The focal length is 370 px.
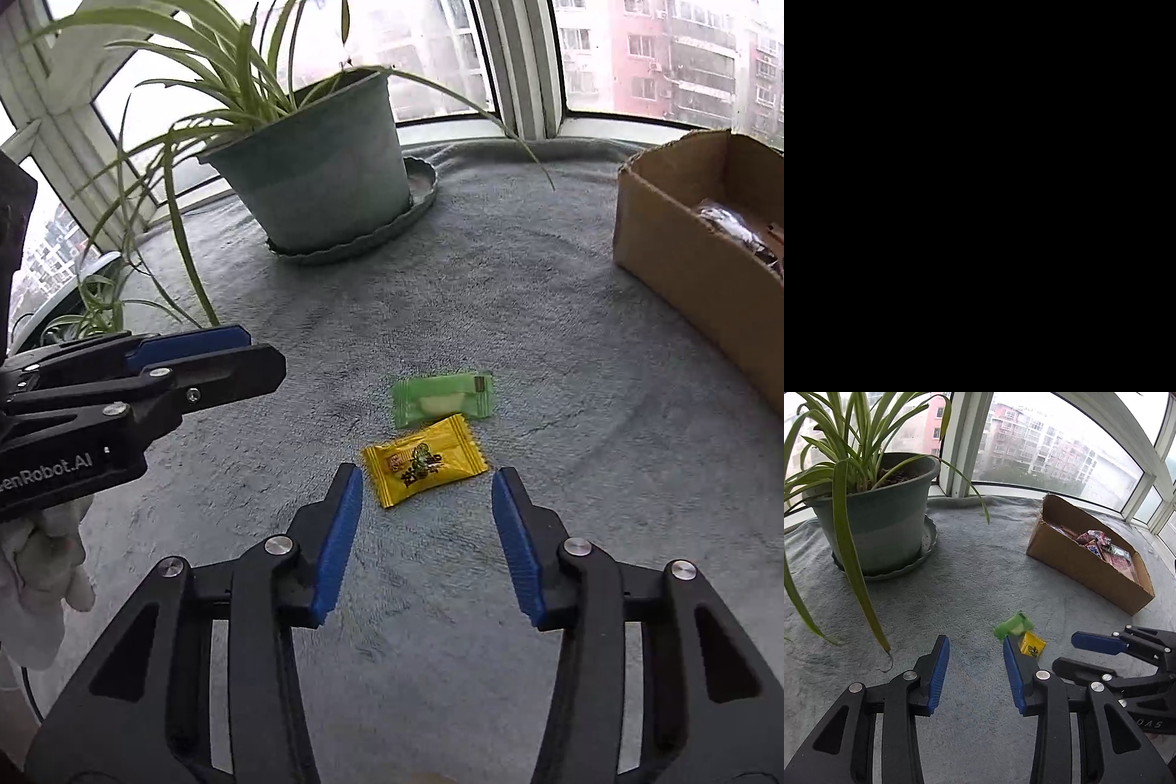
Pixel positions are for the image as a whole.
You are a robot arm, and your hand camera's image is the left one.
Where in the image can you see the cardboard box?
(740,313)

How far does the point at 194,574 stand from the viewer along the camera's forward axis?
0.071 m

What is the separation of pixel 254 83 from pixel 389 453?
24.4 cm

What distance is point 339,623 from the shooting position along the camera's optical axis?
0.431ft

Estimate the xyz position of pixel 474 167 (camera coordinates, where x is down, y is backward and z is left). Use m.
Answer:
(-0.202, -0.283, -0.070)

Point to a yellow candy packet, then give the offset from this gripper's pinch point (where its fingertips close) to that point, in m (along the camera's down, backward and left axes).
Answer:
(425,461), offset (-0.004, -0.020, -0.001)

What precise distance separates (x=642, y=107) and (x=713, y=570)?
1.281ft

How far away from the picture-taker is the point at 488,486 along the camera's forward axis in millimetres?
143

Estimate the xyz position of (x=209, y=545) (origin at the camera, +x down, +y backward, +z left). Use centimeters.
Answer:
(8.2, -17.0, 9.9)

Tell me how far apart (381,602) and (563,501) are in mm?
83

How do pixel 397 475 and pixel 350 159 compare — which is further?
pixel 350 159

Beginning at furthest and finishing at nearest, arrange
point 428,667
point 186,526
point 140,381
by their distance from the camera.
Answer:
point 186,526, point 428,667, point 140,381

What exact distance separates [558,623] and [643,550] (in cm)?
7.7

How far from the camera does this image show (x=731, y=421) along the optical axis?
11.4 centimetres

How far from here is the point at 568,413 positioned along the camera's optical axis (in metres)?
0.148

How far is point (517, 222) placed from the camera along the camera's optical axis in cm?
22.3

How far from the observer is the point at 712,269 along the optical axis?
0.109 m

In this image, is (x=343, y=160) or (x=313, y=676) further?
(x=343, y=160)

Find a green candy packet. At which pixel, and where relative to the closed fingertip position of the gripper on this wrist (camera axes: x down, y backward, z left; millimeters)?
(442, 399), offset (-30, -38, -11)

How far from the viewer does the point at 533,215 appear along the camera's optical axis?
0.223 metres
